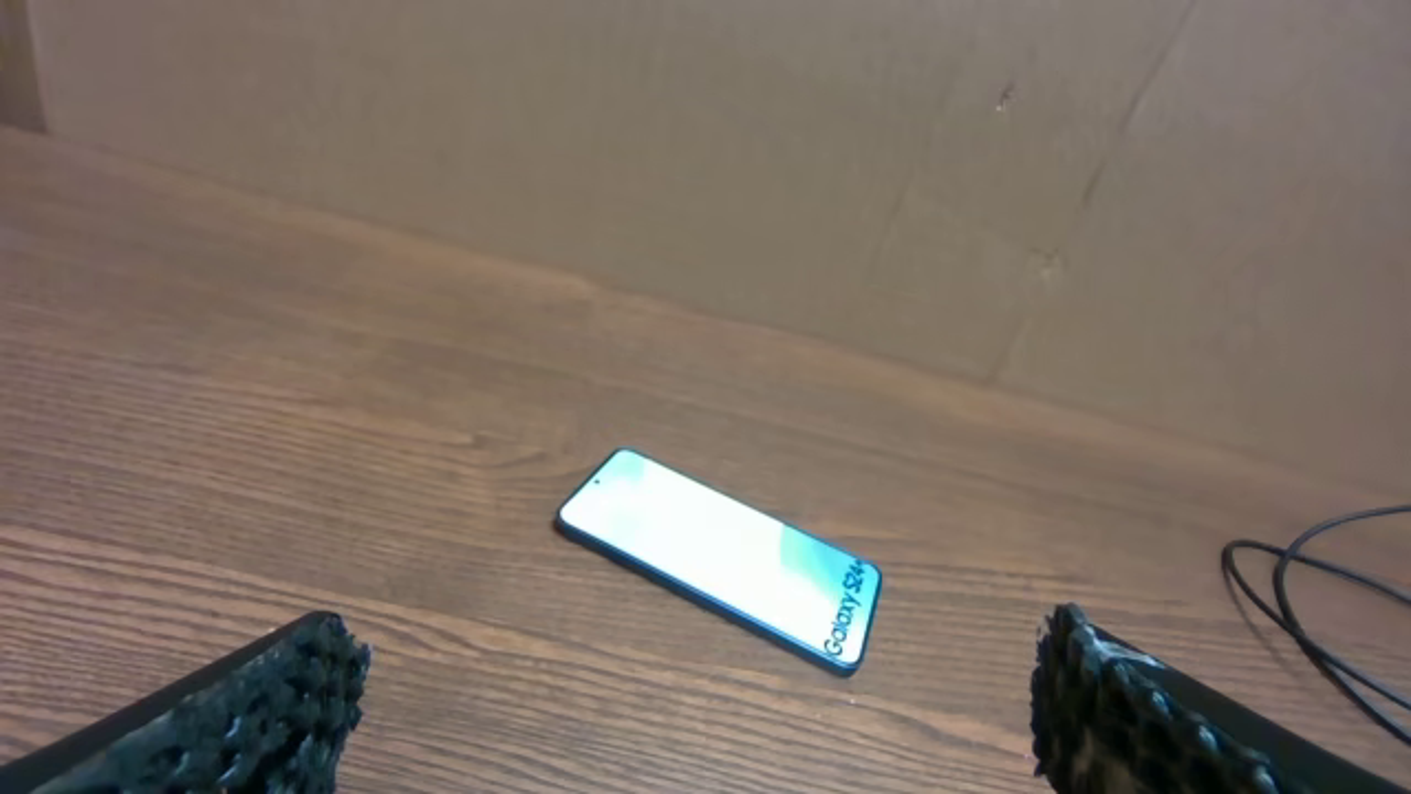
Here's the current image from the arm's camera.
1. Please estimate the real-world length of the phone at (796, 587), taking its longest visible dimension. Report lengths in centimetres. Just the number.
15.7
